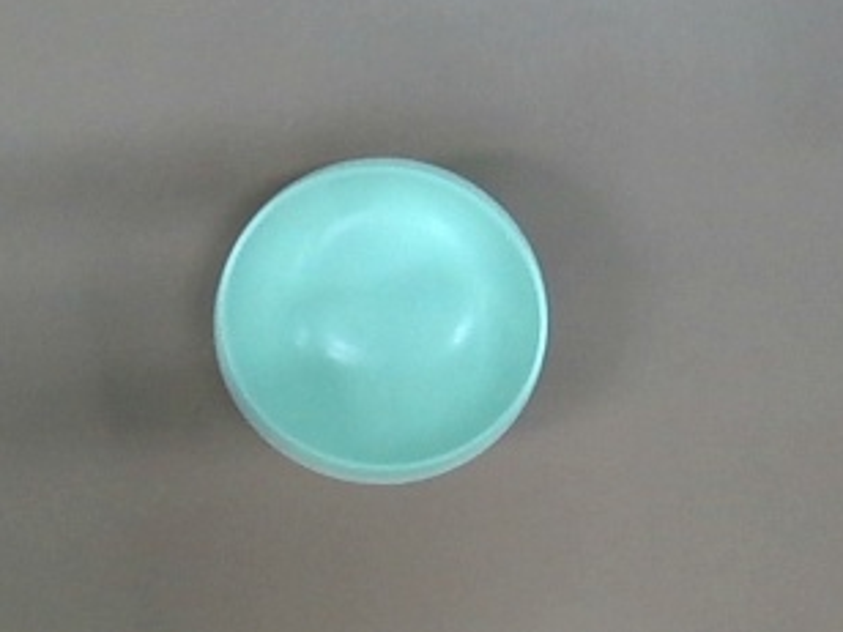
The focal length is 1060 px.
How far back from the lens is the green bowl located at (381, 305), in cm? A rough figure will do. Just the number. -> 47
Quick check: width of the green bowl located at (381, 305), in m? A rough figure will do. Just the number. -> 0.14
